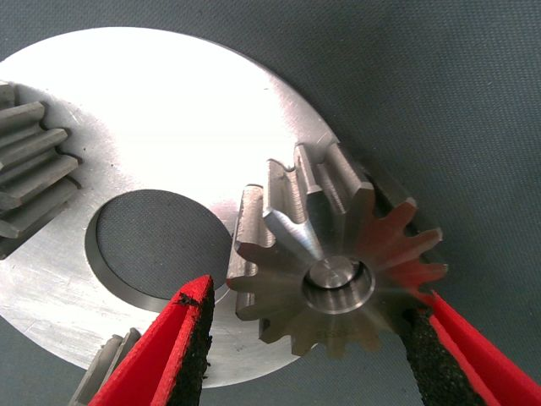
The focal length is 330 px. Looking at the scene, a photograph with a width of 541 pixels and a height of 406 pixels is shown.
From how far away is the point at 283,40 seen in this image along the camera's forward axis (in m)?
0.085

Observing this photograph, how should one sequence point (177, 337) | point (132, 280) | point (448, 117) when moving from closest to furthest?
1. point (177, 337)
2. point (448, 117)
3. point (132, 280)

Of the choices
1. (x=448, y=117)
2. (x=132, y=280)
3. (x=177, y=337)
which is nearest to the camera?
(x=177, y=337)

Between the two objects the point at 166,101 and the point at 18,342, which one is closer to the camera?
the point at 166,101

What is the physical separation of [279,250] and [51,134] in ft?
0.209

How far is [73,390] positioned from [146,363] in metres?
0.111

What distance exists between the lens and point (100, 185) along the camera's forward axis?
0.093 metres

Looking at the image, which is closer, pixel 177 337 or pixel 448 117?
pixel 177 337

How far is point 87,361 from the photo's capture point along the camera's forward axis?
12.4cm

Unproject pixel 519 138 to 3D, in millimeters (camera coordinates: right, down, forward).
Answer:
(76, -19, 100)

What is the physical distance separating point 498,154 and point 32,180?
0.427 ft

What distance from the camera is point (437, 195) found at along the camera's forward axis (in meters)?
0.106

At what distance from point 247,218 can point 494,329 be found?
4.96 inches

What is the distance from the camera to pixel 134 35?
7.8cm

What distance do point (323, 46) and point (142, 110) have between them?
51mm

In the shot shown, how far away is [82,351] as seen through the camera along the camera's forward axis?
12.1 centimetres

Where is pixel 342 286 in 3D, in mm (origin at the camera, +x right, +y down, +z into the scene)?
(17, 22, 81)

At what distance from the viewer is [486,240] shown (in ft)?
0.378

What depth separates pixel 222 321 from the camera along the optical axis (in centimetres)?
12.1

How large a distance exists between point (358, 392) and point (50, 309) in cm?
13.6

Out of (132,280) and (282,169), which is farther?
(132,280)

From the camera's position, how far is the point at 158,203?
0.103 metres

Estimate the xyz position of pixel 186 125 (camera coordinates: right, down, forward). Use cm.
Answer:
(-2.4, -1.9, 8.7)
